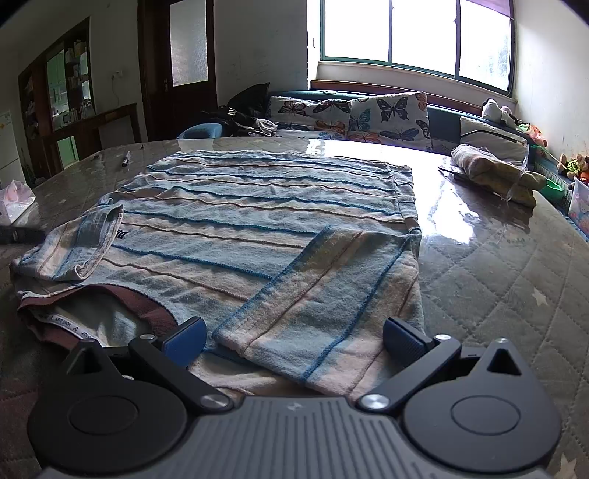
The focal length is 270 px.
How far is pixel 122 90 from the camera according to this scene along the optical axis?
2.05 metres

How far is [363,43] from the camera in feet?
6.67

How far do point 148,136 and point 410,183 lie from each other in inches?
111.84

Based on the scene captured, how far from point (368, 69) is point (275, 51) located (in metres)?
0.94

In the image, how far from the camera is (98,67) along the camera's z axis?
1.89 meters

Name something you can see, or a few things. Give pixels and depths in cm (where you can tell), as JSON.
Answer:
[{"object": "small dark logo", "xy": [122, 234], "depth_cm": 25.4}, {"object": "black marker", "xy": [126, 158], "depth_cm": 48.8}, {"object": "striped shirt", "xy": [257, 220], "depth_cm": 26.5}, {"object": "bright window", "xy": [416, 33]}, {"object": "quilted table cover", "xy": [515, 279], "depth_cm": 18.6}]

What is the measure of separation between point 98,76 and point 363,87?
9.330 ft

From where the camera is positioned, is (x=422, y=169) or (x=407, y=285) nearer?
(x=407, y=285)

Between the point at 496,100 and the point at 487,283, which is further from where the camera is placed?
the point at 496,100

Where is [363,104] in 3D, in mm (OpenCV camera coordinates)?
(469, -1017, 1603)

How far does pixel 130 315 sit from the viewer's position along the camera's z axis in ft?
0.52

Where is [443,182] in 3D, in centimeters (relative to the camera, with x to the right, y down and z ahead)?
(22.6, -11.0, 36.0)

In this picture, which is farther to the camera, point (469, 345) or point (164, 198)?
point (164, 198)

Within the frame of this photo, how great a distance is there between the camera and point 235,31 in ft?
5.27

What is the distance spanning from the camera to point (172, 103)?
2276mm

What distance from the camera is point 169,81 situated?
218.7 centimetres

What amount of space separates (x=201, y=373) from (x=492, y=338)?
0.18 m

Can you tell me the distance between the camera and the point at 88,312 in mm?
152
